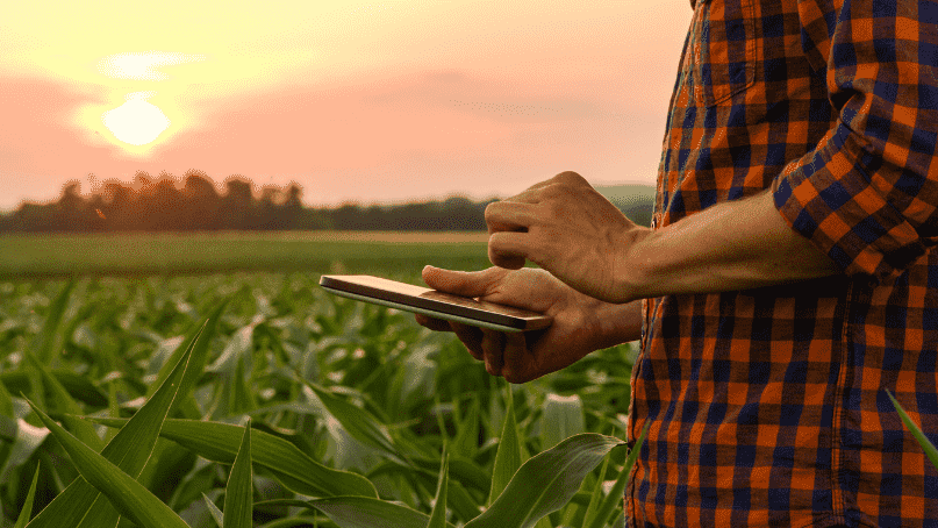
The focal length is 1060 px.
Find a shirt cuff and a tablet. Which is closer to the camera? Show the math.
Shirt cuff: pixel (849, 211), depth ≈ 71.8 cm
Tablet: pixel (434, 304), depth ≈ 93.4 cm
Comparison: 71.8 < 93.4
Answer: shirt cuff
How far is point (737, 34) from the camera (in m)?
0.858
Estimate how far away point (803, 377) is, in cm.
84.2
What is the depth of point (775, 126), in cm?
85.0
